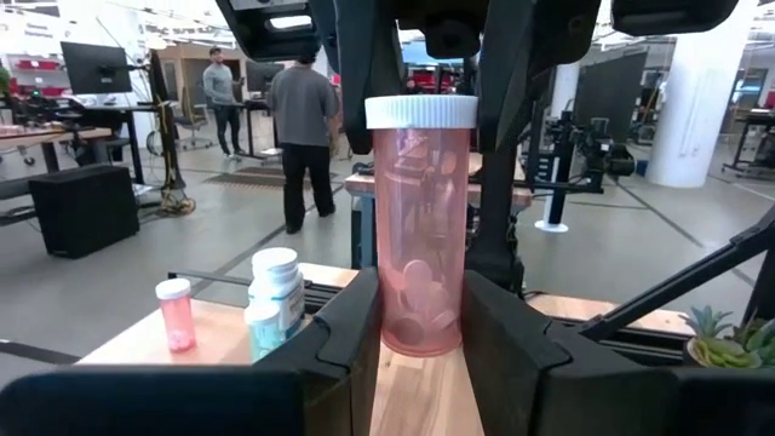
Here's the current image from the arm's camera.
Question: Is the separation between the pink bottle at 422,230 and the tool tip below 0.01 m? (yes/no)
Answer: no

